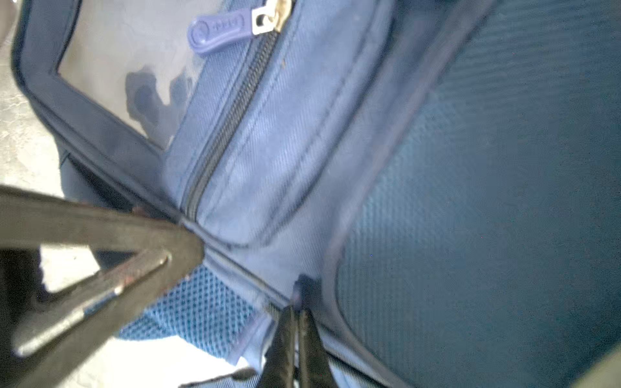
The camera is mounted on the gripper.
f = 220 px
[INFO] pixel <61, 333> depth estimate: 3.0 inches
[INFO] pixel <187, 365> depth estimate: 7.1 inches
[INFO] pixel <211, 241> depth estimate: 4.2 inches
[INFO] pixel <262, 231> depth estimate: 3.9 inches
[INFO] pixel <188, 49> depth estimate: 3.8 inches
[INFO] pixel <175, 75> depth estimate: 4.0 inches
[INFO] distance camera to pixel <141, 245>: 3.5 inches
